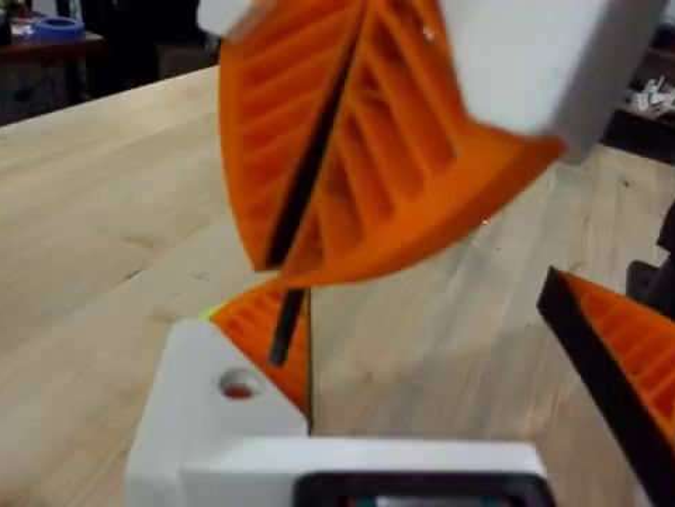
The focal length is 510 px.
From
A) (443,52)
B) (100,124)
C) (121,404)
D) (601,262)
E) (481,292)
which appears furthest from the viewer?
(100,124)

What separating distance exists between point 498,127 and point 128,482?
0.095 meters

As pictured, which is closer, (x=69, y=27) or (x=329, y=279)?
(x=329, y=279)

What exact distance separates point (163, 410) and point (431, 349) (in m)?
0.329

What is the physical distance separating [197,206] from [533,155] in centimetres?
46.0

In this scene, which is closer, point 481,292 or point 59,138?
point 481,292

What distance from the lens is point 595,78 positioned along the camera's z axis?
88 mm

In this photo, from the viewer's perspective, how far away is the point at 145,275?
41.8 centimetres

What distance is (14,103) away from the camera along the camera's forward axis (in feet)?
5.997

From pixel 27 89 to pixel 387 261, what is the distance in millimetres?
2191

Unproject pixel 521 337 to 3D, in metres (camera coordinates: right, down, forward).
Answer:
(0.154, 0.071, 0.442)

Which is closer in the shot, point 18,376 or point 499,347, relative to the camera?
point 18,376

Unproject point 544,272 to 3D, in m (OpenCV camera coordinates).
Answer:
(0.209, 0.019, 0.533)

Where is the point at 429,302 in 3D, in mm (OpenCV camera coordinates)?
(81, 43, 459)

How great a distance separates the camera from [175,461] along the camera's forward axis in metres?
0.092

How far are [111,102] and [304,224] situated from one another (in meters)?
0.686

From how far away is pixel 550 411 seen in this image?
0.379 meters

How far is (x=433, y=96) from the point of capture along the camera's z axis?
0.106 m

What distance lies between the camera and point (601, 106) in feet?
0.311

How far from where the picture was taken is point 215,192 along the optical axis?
549 millimetres

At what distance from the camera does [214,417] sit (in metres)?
0.101

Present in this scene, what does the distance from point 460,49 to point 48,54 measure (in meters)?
1.140

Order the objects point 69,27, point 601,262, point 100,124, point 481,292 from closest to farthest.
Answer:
point 481,292 → point 601,262 → point 100,124 → point 69,27
